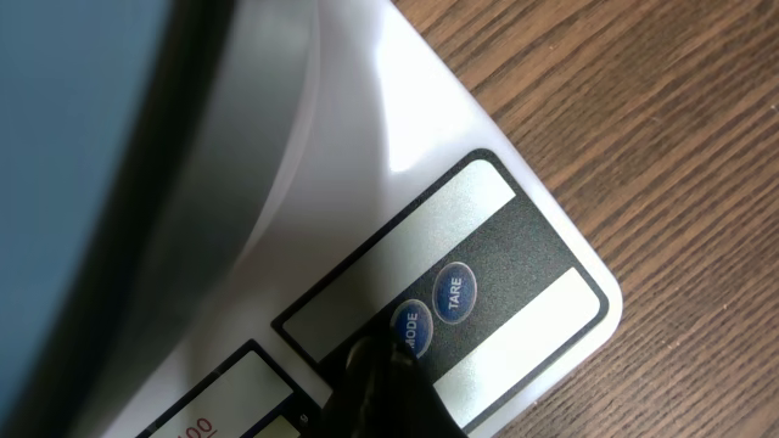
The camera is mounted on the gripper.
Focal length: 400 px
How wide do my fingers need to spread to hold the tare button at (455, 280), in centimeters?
1.1 centimetres
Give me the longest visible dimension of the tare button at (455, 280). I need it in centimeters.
1.5 centimetres
